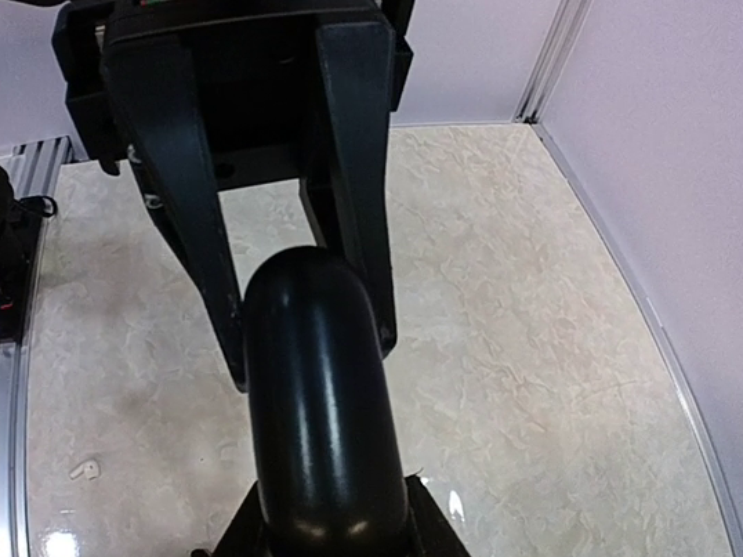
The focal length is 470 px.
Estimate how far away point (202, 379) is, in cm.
42.0
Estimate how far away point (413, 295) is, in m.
0.491
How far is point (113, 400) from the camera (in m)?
0.397
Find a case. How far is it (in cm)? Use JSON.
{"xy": [318, 408], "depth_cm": 6.7}
